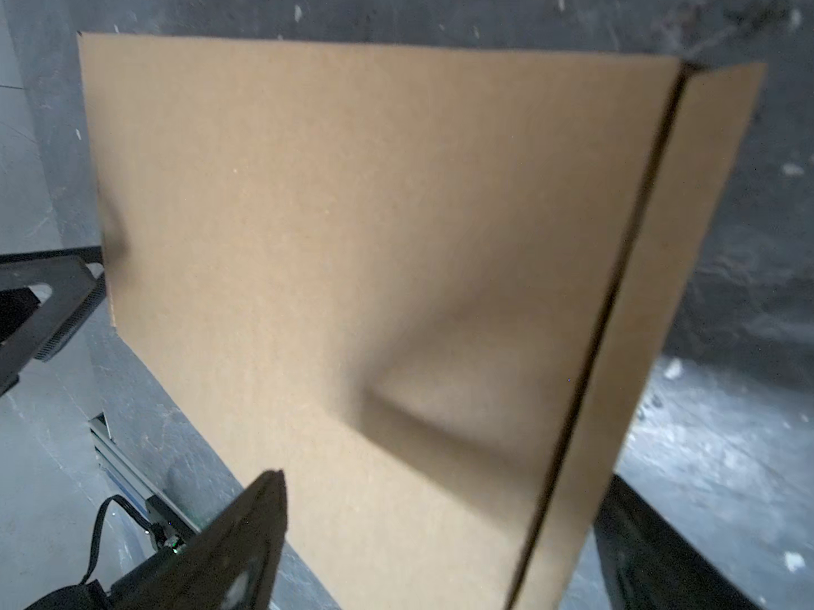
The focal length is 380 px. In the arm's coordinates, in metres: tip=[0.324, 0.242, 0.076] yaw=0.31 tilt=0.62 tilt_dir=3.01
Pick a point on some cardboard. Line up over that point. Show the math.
Cardboard: at (394, 279)
Spot straight below the gripper: (445, 489)
Gap right in the picture ≈ -0.015 m
Gap up in the picture ≈ 0.050 m
Picture right, in the arm's axes = (cos(yaw), sin(yaw)) = (cos(0.31), sin(0.31)) = (0.952, 0.305)
Picture up, in the arm's axes = (-sin(yaw), cos(yaw)) = (-0.305, 0.952)
Move = gap right × picture right + gap up × picture up = -0.015 × (0.952, 0.305) + 0.050 × (-0.305, 0.952) = (-0.030, 0.043) m
Target = tip + move = (0.324, 0.242) + (-0.030, 0.043) = (0.294, 0.285) m
Length of the move = √((-0.030)² + 0.043²) = 0.052 m
Lined up already (within 0.02 m)? 0.052 ≥ 0.02, so no
